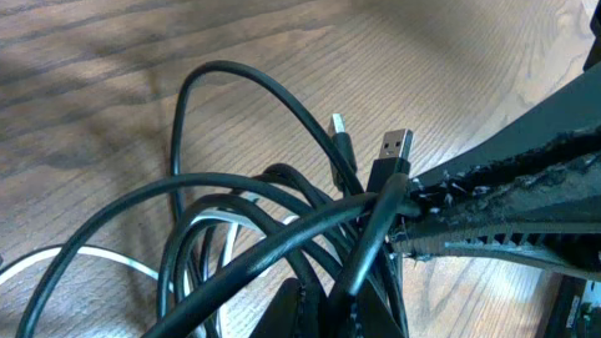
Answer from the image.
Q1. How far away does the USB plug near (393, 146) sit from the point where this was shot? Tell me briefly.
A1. Around 13.5 cm.

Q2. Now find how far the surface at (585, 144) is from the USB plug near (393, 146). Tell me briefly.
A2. It's about 5.7 cm.

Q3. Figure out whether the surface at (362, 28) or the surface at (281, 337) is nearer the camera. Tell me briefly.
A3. It's the surface at (281, 337).

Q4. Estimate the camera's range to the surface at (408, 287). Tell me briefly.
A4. Looks like 31.1 cm.

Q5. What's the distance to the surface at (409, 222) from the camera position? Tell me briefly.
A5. Its depth is about 11.4 cm.

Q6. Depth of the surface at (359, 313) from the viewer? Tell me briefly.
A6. 7.5 cm.

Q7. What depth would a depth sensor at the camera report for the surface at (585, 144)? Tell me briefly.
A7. 9.2 cm.

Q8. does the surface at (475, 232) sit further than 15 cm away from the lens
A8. no

